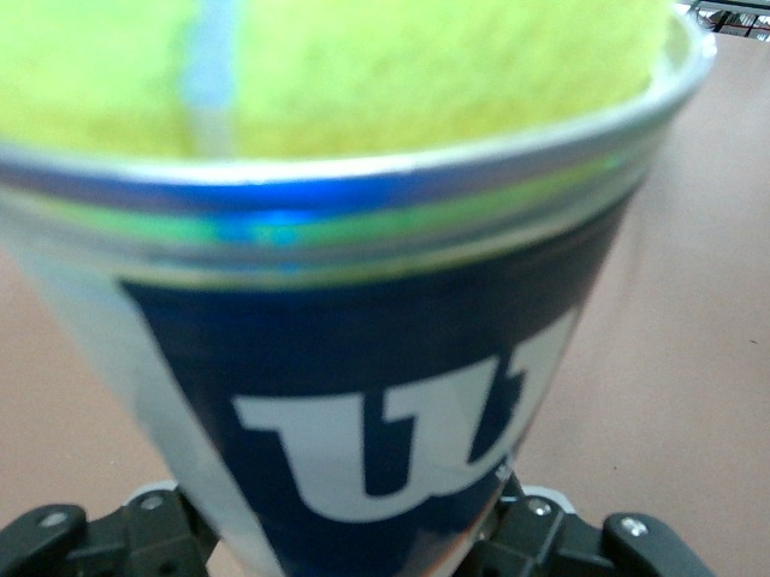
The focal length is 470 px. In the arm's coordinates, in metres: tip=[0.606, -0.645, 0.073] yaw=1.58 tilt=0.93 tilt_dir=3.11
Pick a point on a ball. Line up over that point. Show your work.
Ball: pixel (170, 78)
Where the gripper would land: (359, 469)
Error right in the image ≈ -0.026 m
Error up in the image ≈ -0.011 m (measured in the arm's xy plane; from this camera angle, the point appears above the landing spot)
Image right, in the arm's axes = (cos(yaw), sin(yaw)) = (cos(1.58), sin(1.58)) = (-0.009, 1.000)
Image up, in the arm's axes = (-sin(yaw), cos(yaw)) = (-1.000, -0.009)
Move = error right × image right + error up × image up = -0.026 × (-0.009, 1.000) + (-0.011) × (-1.000, -0.009) = (0.011, -0.026) m
Goal = tip + move = (0.606, -0.645) + (0.011, -0.026) = (0.617, -0.671) m
Length of the move = √(0.011² + (-0.026)²) = 0.028 m
Lined up to begin with (within 0.02 m)? 0.028 ≥ 0.02, so no
